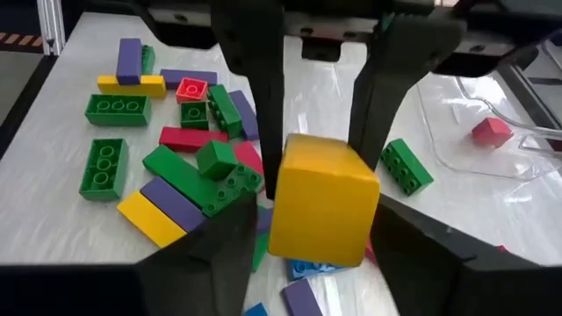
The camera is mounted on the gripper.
### Where along the depth axis is the yellow block at pixel (324,201), counting from the camera? Report lengths in cm. Use a full sentence.
From where the picture was taken, the yellow block at pixel (324,201) is about 9.1 cm away.

### Where along the depth axis is point (32,112), counting from the camera? Report lengths in cm. Use a full sentence.
From where the picture was taken, point (32,112) is about 34.3 cm away.

### Where along the depth axis is point (356,72), counting from the camera? Report lengths in cm. Use a full sentence.
From where the picture was taken, point (356,72) is about 47.7 cm away.

### Where along the depth axis is point (465,177), counting from the camera? Report lengths in cm. Use a full sentence.
From where the picture was taken, point (465,177) is about 38.6 cm away.

### Where along the depth axis is point (126,134), counting from the camera? Report lengths in cm. Use a full sentence.
From where the picture was taken, point (126,134) is about 34.4 cm away.

### Where along the depth axis is point (506,106), counting from the camera? Report lengths in cm. Use a full sentence.
From where the picture was taken, point (506,106) is about 48.5 cm away.

